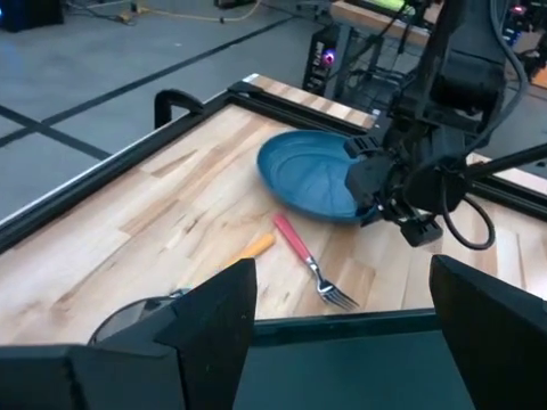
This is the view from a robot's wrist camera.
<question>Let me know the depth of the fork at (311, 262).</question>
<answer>About 0.50 m.</answer>
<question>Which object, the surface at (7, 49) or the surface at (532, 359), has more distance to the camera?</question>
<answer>The surface at (7, 49).</answer>
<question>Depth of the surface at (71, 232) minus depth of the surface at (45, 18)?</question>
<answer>About -2.67 m.</answer>
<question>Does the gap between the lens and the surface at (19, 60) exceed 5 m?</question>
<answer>Nope.</answer>
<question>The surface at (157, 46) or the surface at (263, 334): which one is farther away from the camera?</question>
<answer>The surface at (157, 46).</answer>
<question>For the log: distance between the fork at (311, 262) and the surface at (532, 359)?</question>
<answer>About 0.44 m.</answer>
